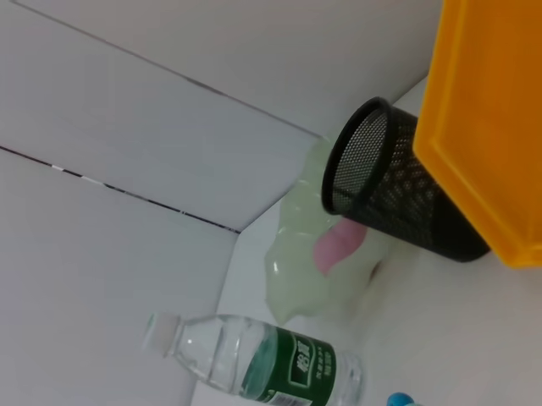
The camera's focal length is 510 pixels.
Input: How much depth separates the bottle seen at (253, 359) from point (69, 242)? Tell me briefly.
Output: 48.7 cm, approximately.
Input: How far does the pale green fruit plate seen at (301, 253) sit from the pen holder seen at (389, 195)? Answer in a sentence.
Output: My estimate is 26.8 cm.
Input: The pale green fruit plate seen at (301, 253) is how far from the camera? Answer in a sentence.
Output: I'd estimate 57.2 cm.
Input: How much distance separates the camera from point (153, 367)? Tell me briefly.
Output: Looks like 87.6 cm.
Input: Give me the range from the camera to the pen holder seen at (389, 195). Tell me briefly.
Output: About 31.4 cm.
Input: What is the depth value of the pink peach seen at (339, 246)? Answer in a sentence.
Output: It's roughly 45.1 cm from the lens.
